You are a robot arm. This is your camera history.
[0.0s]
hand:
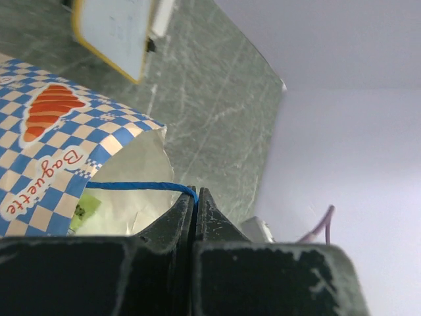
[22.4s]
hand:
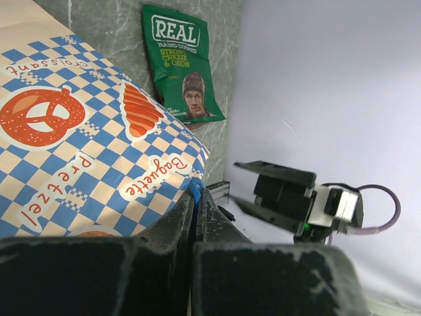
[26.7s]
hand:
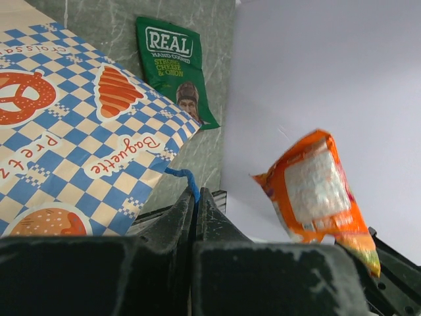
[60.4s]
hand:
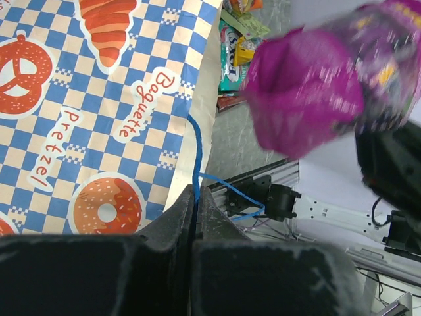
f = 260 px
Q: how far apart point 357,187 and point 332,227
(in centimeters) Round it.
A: roughly 17 cm
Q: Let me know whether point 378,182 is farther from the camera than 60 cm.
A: no
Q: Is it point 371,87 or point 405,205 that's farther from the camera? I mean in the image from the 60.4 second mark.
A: point 405,205
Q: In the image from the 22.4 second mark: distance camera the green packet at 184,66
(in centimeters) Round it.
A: roughly 58 cm
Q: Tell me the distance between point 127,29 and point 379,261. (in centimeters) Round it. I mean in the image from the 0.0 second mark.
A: roughly 92 cm
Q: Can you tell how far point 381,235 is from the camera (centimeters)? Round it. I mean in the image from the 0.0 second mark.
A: roughly 80 cm
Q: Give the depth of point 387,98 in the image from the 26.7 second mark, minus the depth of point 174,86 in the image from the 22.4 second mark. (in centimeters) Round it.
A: 17 cm
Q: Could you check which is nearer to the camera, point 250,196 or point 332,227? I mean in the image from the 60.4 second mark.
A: point 250,196
